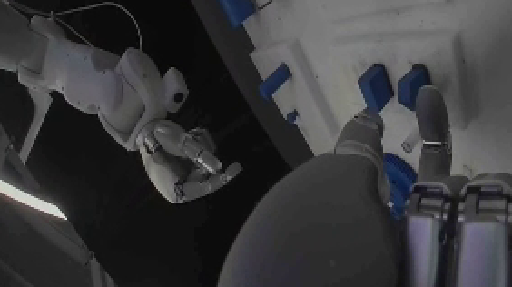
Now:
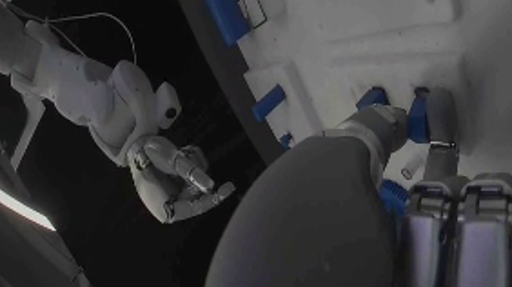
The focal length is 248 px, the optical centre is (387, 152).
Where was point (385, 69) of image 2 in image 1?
[385, 47]
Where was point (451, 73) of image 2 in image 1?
[446, 51]
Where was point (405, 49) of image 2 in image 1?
[404, 28]
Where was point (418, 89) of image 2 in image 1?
[416, 66]
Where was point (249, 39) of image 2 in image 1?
[254, 19]
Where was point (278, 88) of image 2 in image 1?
[284, 66]
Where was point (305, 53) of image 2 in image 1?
[309, 32]
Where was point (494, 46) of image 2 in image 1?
[487, 25]
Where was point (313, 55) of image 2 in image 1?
[316, 34]
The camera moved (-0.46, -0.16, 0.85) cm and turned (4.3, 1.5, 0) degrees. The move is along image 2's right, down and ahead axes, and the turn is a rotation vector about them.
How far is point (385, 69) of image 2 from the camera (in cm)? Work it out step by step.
In image 1: (385, 47)
Lens distortion: too large to triangulate
Depth by eye ≈ 14.9 cm
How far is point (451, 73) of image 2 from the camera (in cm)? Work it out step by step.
In image 1: (446, 51)
Lens distortion: too large to triangulate
Depth by eye ≈ 12.0 cm
